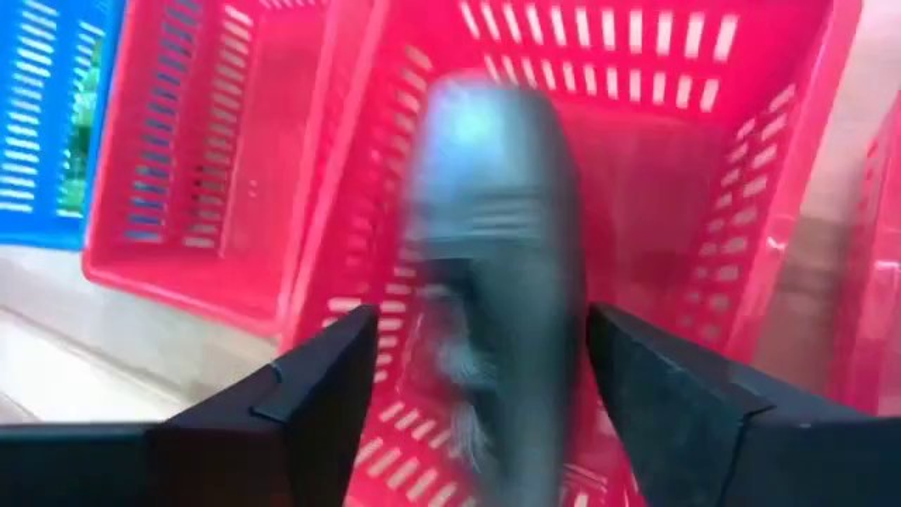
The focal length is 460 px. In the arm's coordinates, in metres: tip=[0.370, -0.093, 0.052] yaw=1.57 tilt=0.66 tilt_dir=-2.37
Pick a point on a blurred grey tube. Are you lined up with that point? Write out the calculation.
Blurred grey tube: pixel (493, 211)
Spot straight below the gripper: (496, 331)
Gap right in the picture ~ -0.001 m
Gap up in the picture ~ 0.029 m
Picture right, in the arm's axes = (cos(yaw), sin(yaw)) = (cos(1.57), sin(1.57)) = (0.001, 1.000)
Picture up, in the arm's axes = (-sin(yaw), cos(yaw)) = (-1.000, 0.001)
Move = gap right * picture right + gap up * picture up = -0.001 * (0.001, 1.000) + 0.029 * (-1.000, 0.001) = (-0.029, -0.001) m
New position = tip + move = (0.370, -0.093) + (-0.029, -0.001) = (0.341, -0.094) m
Length of the move = sqrt((-0.029)**2 + (-0.001)**2) = 0.029 m
Lined up (within 0.02 m)? 0.029 >= 0.02, so no
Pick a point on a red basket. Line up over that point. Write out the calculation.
Red basket: pixel (789, 169)
Spot straight below the gripper: (496, 331)
Gap right in the picture ~ 0.058 m
Gap up in the picture ~ 0.031 m
Picture right, in the arm's axes = (cos(yaw), sin(yaw)) = (cos(1.57), sin(1.57)) = (0.001, 1.000)
Picture up, in the arm's axes = (-sin(yaw), cos(yaw)) = (-1.000, 0.001)
Move = gap right * picture right + gap up * picture up = 0.058 * (0.001, 1.000) + 0.031 * (-1.000, 0.001) = (-0.031, 0.058) m
New position = tip + move = (0.370, -0.093) + (-0.031, 0.058) = (0.339, -0.035) m
Length of the move = sqrt((-0.031)**2 + 0.058**2) = 0.066 m
Lined up before the move (within 0.02 m)? 0.066 >= 0.02, so no
